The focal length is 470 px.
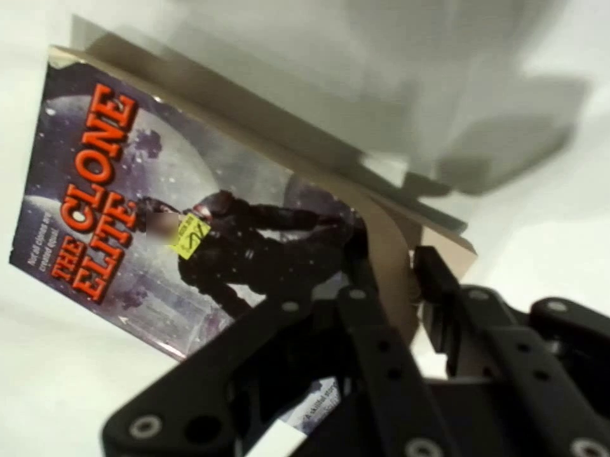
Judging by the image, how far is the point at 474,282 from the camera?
228 millimetres

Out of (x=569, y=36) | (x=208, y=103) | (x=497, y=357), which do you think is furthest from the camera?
(x=208, y=103)

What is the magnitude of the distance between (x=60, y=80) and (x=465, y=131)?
0.150m

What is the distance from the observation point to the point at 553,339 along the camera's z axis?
116 millimetres

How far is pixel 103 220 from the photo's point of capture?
17.9 centimetres

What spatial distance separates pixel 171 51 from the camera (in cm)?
17.4

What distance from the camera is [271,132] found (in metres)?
0.191

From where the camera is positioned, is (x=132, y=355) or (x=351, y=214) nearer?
(x=351, y=214)

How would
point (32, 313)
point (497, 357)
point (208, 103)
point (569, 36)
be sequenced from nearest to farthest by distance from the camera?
1. point (497, 357)
2. point (569, 36)
3. point (208, 103)
4. point (32, 313)

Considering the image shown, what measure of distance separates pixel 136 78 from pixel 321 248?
3.55 inches

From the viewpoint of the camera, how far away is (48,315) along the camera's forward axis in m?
0.283

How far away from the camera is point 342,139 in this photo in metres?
0.189

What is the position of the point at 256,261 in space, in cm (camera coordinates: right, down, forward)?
(-1.8, 1.2, 17.3)

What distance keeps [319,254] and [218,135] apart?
0.178ft

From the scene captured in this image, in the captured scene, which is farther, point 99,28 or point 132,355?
point 132,355

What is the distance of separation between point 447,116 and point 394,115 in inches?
0.79

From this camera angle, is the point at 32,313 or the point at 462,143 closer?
the point at 462,143

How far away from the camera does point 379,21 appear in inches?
6.36

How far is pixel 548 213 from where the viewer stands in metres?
0.201

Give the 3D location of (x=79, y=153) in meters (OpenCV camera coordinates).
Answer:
(-0.082, -0.028, 0.170)

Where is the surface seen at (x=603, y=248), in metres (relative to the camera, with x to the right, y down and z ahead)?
(0.133, 0.009, 0.209)

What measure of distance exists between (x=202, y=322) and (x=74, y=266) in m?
0.058

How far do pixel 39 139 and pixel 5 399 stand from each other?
0.272 metres
